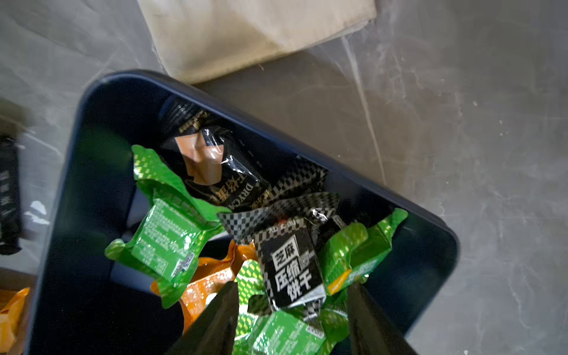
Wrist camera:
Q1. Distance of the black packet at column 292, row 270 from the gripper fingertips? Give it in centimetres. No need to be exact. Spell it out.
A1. Two centimetres

